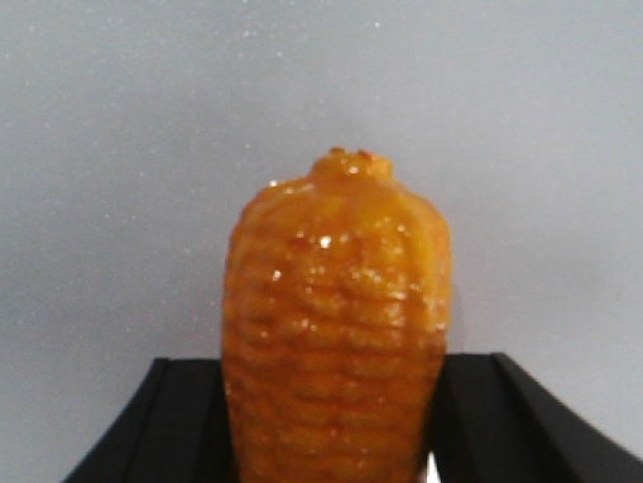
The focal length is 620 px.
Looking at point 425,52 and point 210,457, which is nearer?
point 210,457

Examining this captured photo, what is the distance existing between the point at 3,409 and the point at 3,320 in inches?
0.86

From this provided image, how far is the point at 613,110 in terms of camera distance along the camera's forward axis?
146mm

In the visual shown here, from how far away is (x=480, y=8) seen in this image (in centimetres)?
14.5

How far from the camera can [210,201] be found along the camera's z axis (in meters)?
0.15

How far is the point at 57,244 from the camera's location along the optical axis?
15.1 centimetres

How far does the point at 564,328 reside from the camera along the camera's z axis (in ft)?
0.49

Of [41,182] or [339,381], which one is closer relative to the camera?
[339,381]

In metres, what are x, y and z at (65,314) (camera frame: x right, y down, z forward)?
(-0.062, 0.018, 0.152)

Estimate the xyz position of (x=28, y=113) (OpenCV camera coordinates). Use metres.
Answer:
(-0.070, -0.031, 0.149)

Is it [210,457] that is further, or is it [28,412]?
[28,412]

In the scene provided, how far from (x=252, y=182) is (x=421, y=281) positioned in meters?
0.06

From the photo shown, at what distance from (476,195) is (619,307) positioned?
0.04 meters

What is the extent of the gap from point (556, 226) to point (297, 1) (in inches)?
3.19

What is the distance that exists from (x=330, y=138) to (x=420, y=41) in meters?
0.03

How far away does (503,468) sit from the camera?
0.09 m

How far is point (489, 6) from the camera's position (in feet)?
0.48

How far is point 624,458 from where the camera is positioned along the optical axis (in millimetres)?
81

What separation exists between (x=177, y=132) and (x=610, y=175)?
0.10 m

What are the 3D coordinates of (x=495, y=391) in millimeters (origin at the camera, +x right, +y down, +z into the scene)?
(28, 24, 102)

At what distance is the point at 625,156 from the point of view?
147 millimetres
